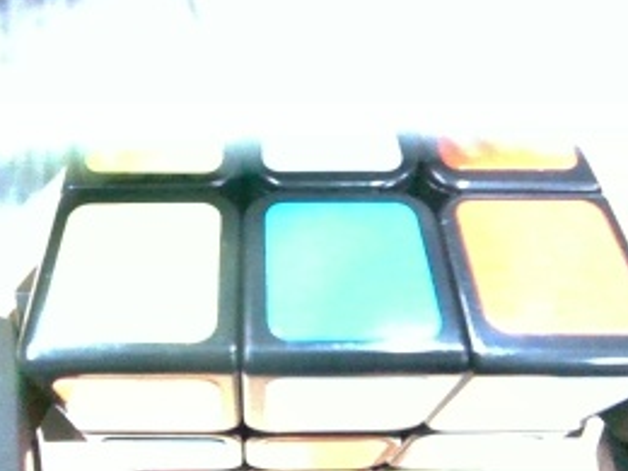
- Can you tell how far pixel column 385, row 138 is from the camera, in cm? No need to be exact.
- 8 cm
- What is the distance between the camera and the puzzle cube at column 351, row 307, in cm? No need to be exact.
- 7 cm
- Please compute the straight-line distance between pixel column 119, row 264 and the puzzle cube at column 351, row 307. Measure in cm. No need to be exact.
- 3 cm
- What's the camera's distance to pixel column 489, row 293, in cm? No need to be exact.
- 7 cm
